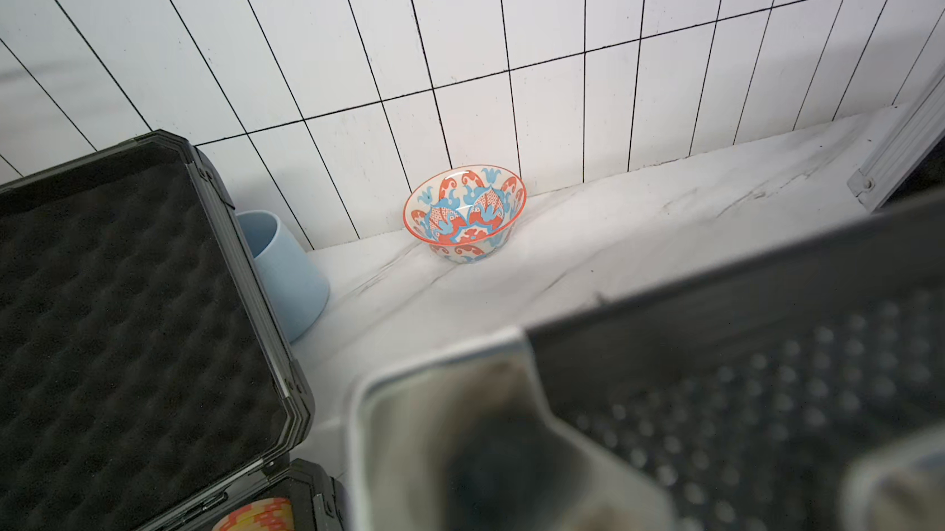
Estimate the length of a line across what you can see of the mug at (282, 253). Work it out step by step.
Real span ≈ 10.6 cm
Opposite edges: (265, 211), (312, 324)
Span in the image = √((312 − 265)² + (324 − 211)²) = 122 px
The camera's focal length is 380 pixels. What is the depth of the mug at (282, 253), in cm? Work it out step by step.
Distance = focal length × real span / span in the image = 380 × 10.6 / 122 = 33.0 cm
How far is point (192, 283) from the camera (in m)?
0.23
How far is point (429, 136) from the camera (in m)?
0.40
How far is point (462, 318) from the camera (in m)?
0.32
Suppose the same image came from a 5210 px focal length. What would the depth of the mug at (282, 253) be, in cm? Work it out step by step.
Distance = focal length × real span / span in the image = 5210 × 10.6 / 122 = 452.7 cm
